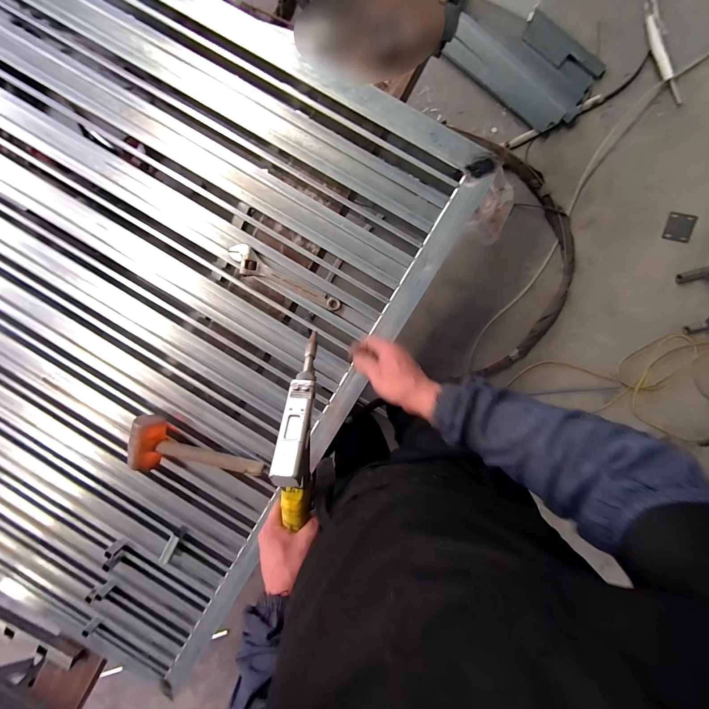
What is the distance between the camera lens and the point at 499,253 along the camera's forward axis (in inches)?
49.34

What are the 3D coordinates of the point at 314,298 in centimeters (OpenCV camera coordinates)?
(-8.0, -11.2, 60.4)

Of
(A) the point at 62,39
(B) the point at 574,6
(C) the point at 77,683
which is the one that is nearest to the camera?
(A) the point at 62,39

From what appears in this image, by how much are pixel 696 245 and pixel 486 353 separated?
91.6cm

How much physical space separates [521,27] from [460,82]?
0.775 feet

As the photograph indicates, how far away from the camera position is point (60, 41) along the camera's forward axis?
0.650m

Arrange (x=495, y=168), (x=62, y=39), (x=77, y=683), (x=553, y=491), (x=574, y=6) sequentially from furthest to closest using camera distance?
(x=574, y=6), (x=77, y=683), (x=62, y=39), (x=495, y=168), (x=553, y=491)

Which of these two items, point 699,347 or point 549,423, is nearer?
point 549,423

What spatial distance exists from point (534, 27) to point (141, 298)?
1.651 m

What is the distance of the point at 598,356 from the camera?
133.6 cm

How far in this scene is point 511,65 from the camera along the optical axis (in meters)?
1.161

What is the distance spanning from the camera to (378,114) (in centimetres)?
56.4

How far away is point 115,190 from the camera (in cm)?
66.3

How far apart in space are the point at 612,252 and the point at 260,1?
1.872 m

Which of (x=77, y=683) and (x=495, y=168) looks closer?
(x=495, y=168)

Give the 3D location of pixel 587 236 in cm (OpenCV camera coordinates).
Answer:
(97.2, -49.2, 126.7)

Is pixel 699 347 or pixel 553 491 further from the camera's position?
pixel 699 347

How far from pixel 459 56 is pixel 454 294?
0.919 metres

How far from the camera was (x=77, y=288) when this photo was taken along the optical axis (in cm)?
69.3

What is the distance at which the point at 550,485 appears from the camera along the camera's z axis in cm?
33.1

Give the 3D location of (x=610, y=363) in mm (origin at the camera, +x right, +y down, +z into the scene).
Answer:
(1122, 40, 1327)

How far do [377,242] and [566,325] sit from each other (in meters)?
1.167

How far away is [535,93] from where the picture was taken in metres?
1.182
